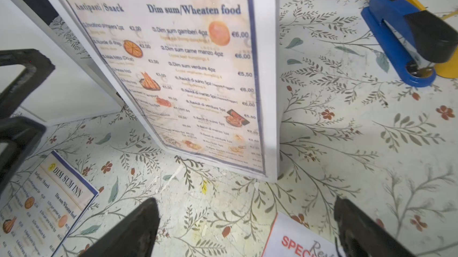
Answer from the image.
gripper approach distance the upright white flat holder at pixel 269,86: 6cm
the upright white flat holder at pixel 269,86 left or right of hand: right
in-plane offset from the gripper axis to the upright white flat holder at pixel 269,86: 1cm to the right, 4cm up
